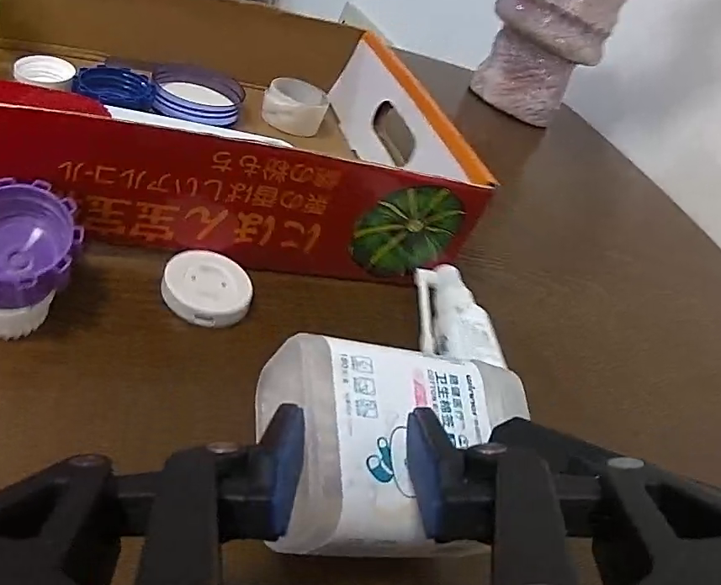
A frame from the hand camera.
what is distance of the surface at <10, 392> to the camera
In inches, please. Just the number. 7.8
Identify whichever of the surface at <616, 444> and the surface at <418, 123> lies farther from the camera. surface at <418, 123>
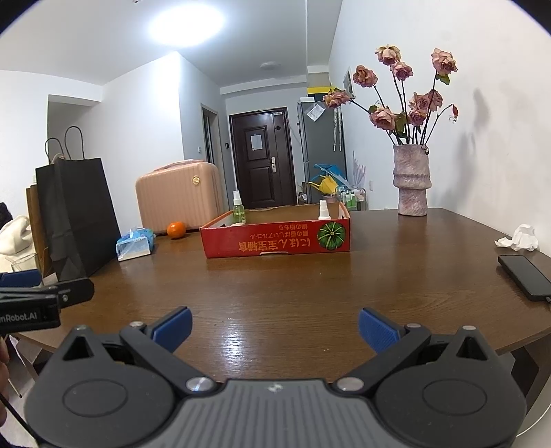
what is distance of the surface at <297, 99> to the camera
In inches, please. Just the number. 173.7
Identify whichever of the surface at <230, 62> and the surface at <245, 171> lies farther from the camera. surface at <245, 171>
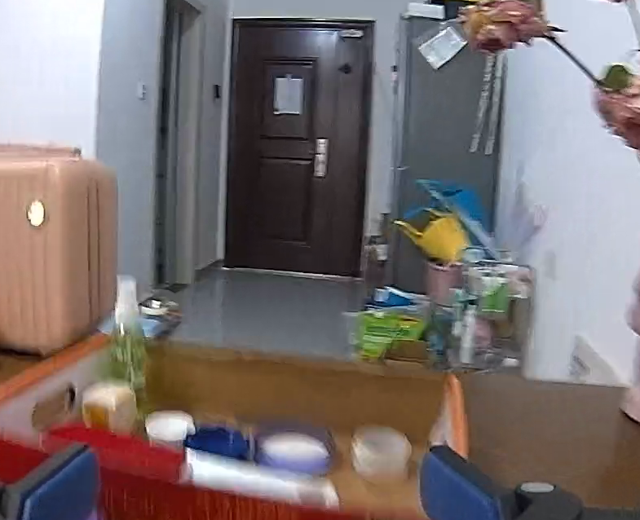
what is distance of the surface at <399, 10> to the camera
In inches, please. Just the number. 180.9
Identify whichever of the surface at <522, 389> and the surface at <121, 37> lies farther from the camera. surface at <121, 37>
